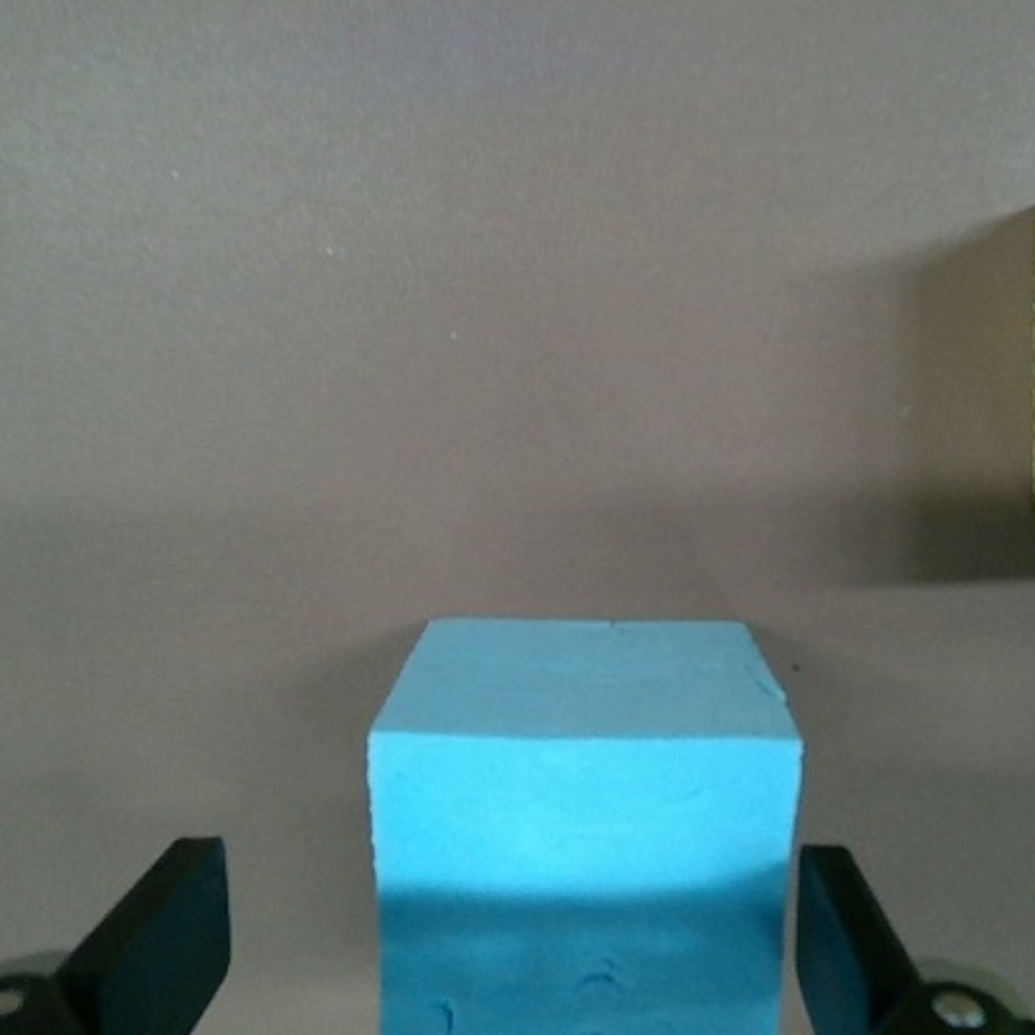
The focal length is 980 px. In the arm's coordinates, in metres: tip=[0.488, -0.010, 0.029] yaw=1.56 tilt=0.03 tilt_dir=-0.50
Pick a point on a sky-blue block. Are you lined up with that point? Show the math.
Sky-blue block: at (588, 778)
Spot straight below the gripper: (521, 866)
Gap right in the picture ≈ 0.011 m
Gap up in the picture ≈ 0.027 m
Picture right, in the arm's axes = (cos(yaw), sin(yaw)) = (cos(1.56), sin(1.56)) = (0.011, 1.000)
Picture up, in the arm's axes = (-sin(yaw), cos(yaw)) = (-1.000, 0.011)
Move = gap right × picture right + gap up × picture up = 0.011 × (0.011, 1.000) + 0.027 × (-1.000, 0.011) = (-0.027, 0.011) m
Goal = tip + move = (0.488, -0.010) + (-0.027, 0.011) = (0.461, 0.001) m
Distance to move = √((-0.027)² + 0.011²) = 0.029 m
Lined up (within 0.02 m)? 0.029 ≥ 0.02, so no
